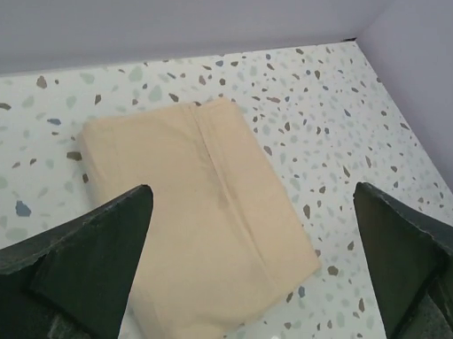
**What distance is the cloth @ column 228, row 250 from the robot's fingertips?
1) 34.0 centimeters
2) 62.4 centimeters
3) 18.6 centimeters**
1)

